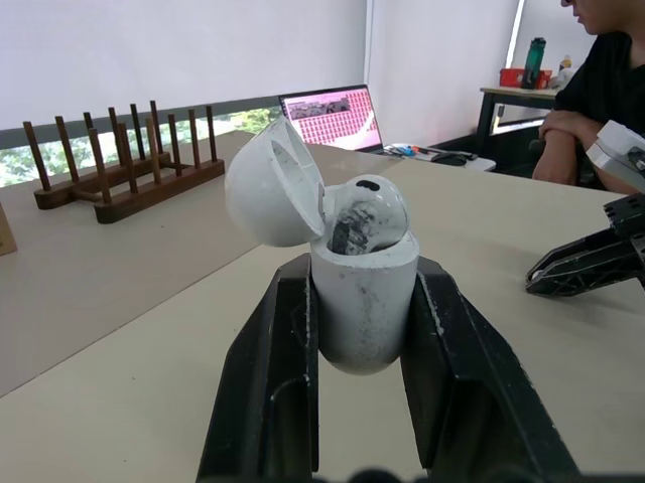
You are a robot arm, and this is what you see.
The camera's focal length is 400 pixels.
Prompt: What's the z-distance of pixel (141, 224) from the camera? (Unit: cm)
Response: about 39.6 centimetres

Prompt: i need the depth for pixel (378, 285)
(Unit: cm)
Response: about 7.0 centimetres

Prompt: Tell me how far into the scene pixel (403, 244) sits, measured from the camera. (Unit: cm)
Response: about 7.5 centimetres

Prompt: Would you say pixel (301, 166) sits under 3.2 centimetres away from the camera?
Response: nope

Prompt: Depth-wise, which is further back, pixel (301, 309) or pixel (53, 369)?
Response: pixel (53, 369)

